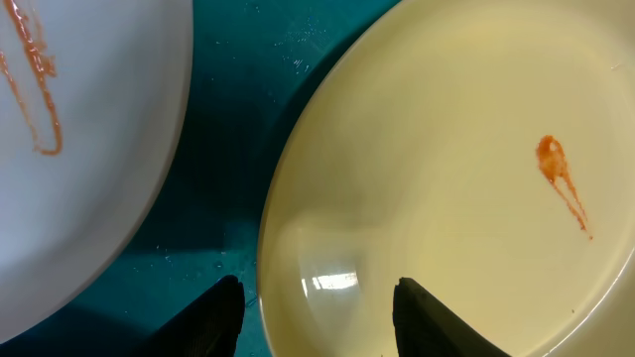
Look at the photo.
Depth reading at the point at x=572, y=92 (cm)? Just the number. 11.6
Depth reading at the smeared white plate seen at x=80, y=149 (cm)? Just the number. 8.8
Depth reading at the point at x=569, y=57 (cm)? Just the number. 11.0
Depth reading at the point at x=536, y=146 (cm)? Just the number. 12.1
